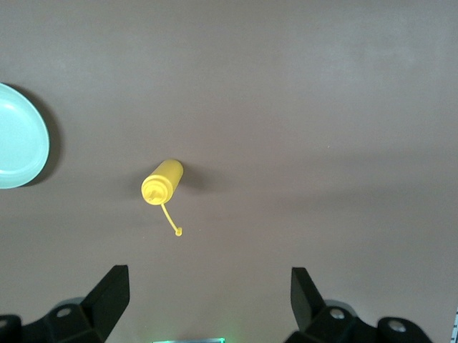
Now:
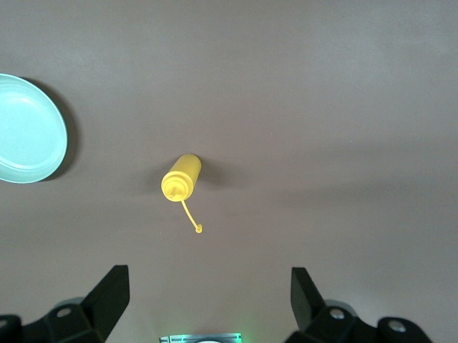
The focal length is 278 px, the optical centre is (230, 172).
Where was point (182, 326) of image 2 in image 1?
[165, 332]
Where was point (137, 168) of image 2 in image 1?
[120, 173]
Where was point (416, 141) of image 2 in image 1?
[390, 146]
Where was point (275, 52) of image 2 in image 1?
[254, 61]
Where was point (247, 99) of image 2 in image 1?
[227, 106]
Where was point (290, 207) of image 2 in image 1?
[271, 211]
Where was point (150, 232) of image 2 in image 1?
[133, 237]
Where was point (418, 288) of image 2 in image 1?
[396, 289]
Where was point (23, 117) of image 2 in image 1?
[4, 122]
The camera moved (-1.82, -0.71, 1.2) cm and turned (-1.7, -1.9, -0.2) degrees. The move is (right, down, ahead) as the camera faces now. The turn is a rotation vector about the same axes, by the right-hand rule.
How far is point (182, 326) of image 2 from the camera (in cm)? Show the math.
Same point in image 1: (165, 332)
Lens distortion: small
With the camera's turn undone = (165, 332) rotated by (1.7, 1.9, 0.2) degrees = (175, 320)
Parallax in x = 175 − 182 = -7 px, too small to triangulate
Depth by eye ≈ 65.7 cm
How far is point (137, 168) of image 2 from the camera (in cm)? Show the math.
Same point in image 1: (120, 173)
Lens distortion: small
With the camera's turn undone = (120, 173) rotated by (1.7, 1.9, 0.2) degrees = (131, 164)
Parallax in x = 131 − 137 = -6 px, too small to triangulate
Depth by eye ≈ 54.6 cm
